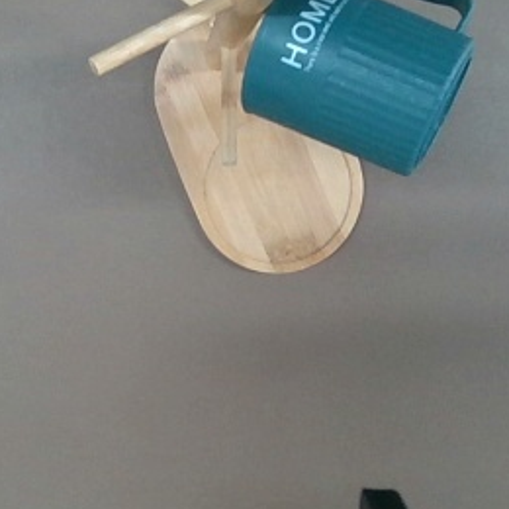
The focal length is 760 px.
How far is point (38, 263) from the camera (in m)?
0.63
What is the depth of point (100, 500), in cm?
65.1
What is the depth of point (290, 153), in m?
0.61
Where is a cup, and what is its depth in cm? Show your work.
Position in the image: (347, 67)
Endpoints: (267, 12), (457, 91)
Span in the image = sqrt((457 - 267)^2 + (91 - 12)^2) = 206 px
True span: about 9.9 cm
Depth = focal length * true span / span in the image = 760 * 9.9 / 206 = 36.5 cm
